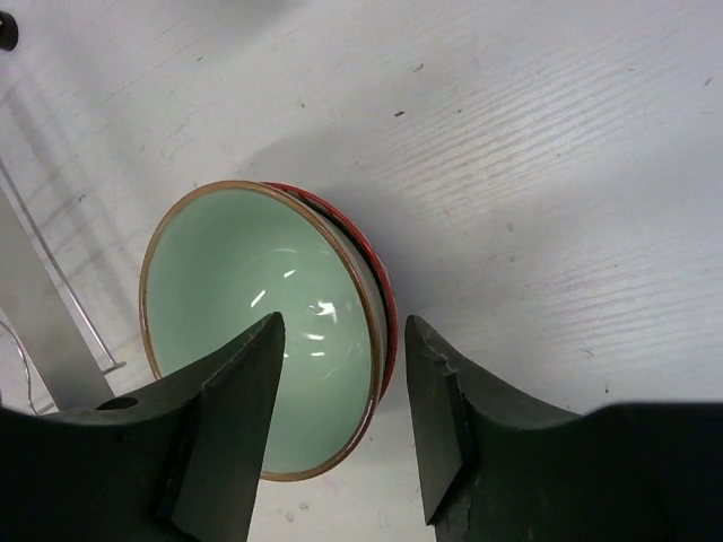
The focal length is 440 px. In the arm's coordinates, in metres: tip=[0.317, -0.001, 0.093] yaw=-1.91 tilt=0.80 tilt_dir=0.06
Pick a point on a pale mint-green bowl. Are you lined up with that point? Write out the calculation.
Pale mint-green bowl: pixel (240, 253)
Going straight down, the gripper lands at: (408, 287)
Error right in the picture ≈ -0.069 m
Error up in the picture ≈ 0.018 m
Picture right, in the arm's axes = (cos(yaw), sin(yaw)) = (cos(-1.91), sin(-1.91)) = (-0.333, -0.943)
Picture up, in the arm's axes = (-sin(yaw), cos(yaw)) = (0.943, -0.333)
Move = error right × picture right + error up × picture up = -0.069 × (-0.333, -0.943) + 0.018 × (0.943, -0.333) = (0.040, 0.059) m
Goal = tip + move = (0.317, -0.001) + (0.040, 0.059) = (0.357, 0.058) m
Distance to move = √(0.040² + 0.059²) = 0.071 m
Lined up (within 0.02 m)? 0.071 ≥ 0.02, so no
